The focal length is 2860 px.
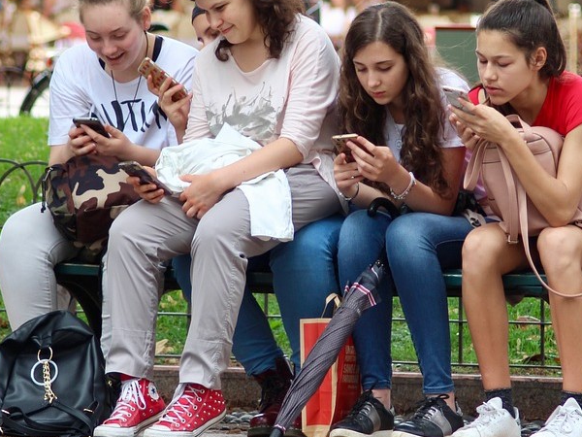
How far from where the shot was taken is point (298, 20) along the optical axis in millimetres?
10022

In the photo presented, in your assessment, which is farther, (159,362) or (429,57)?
(159,362)

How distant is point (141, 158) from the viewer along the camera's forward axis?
33.1ft

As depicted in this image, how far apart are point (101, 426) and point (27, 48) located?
2854cm

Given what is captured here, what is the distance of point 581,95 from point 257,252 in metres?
1.18

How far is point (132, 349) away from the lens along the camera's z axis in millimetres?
9381

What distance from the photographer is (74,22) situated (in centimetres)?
3665

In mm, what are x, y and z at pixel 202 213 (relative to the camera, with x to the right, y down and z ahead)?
(-294, -18, 9480)

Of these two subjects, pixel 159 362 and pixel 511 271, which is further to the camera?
pixel 159 362

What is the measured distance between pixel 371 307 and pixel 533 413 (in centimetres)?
191

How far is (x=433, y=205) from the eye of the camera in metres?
9.50

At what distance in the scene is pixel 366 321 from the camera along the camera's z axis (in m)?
9.33

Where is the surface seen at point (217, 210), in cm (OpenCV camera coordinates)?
(-24, -3, 934)

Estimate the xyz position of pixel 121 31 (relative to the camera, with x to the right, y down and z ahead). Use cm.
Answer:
(-59, -65, 1001)

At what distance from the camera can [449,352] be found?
9.25 meters

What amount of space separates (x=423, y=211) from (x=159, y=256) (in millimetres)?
893

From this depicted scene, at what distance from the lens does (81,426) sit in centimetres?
923

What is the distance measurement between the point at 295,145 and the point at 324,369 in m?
1.09

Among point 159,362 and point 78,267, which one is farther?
point 159,362

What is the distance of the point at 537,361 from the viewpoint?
38.8 feet

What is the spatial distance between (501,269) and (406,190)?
0.44 metres
